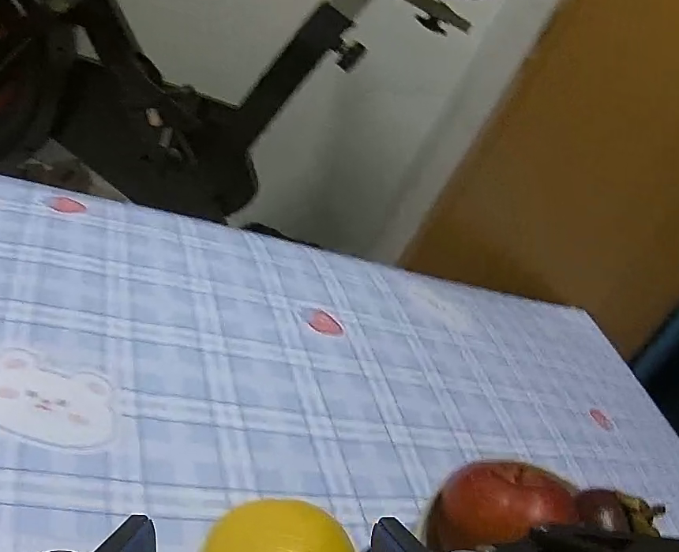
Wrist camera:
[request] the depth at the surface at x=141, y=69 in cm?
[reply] 73.6
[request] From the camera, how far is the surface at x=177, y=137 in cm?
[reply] 97.7
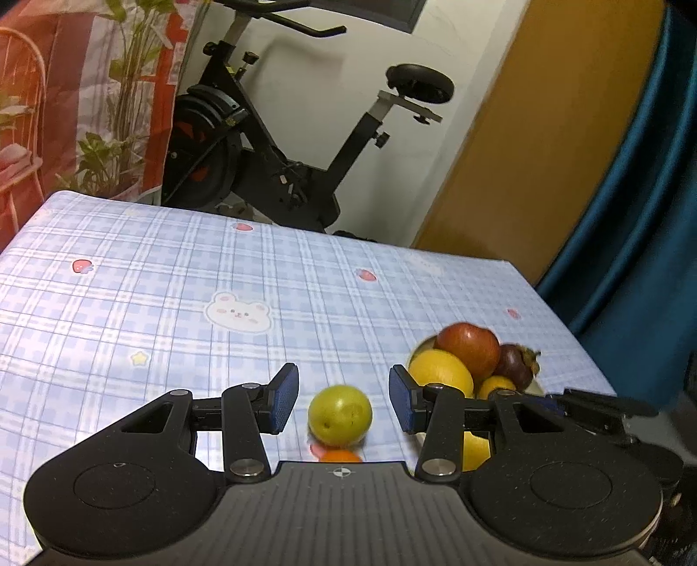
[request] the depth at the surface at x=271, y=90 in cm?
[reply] 111.5
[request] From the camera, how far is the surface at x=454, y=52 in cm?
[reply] 92.0
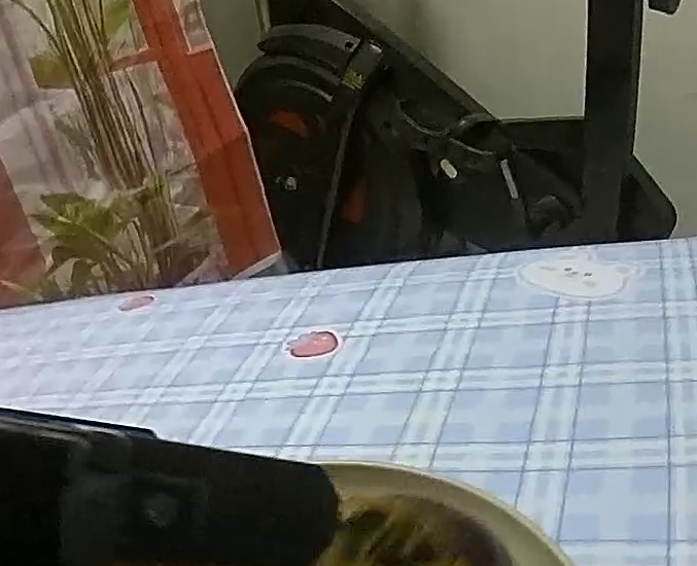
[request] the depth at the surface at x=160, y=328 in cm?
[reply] 45.7
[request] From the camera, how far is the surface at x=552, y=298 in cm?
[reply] 36.3
